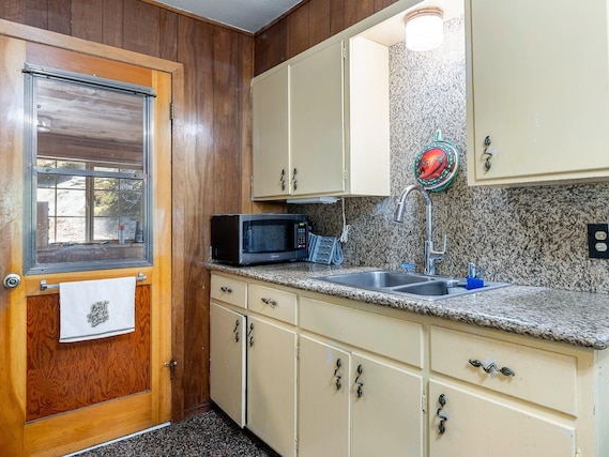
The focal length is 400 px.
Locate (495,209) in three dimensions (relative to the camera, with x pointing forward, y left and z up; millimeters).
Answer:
(1698, -809, 82)

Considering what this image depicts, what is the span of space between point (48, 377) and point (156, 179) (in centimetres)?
117

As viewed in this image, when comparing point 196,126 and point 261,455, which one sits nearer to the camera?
point 261,455

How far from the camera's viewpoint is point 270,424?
1941mm

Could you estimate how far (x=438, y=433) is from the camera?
1234mm

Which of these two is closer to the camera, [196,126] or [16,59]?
[16,59]

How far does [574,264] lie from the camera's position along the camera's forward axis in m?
1.47

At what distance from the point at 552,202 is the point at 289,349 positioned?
4.09 ft

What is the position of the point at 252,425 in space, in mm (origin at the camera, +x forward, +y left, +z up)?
(2069, 276, -1033)

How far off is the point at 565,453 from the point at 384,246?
4.22ft

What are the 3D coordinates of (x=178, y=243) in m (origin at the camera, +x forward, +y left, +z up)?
(2.38, 0.76, -0.09)

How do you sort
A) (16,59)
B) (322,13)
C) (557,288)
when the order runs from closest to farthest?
(557,288), (16,59), (322,13)

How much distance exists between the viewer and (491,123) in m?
1.42

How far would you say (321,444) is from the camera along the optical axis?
5.45 feet

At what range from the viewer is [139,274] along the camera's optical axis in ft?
7.31

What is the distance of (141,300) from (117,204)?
56 centimetres

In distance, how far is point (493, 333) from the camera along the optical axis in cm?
111

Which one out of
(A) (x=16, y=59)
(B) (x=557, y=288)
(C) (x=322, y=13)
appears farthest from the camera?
(C) (x=322, y=13)

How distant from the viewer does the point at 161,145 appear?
2.32 m

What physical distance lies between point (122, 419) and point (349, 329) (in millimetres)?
1505

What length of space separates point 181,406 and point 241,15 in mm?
2450

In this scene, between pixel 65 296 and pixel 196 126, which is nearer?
pixel 65 296

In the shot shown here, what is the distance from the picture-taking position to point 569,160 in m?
1.23
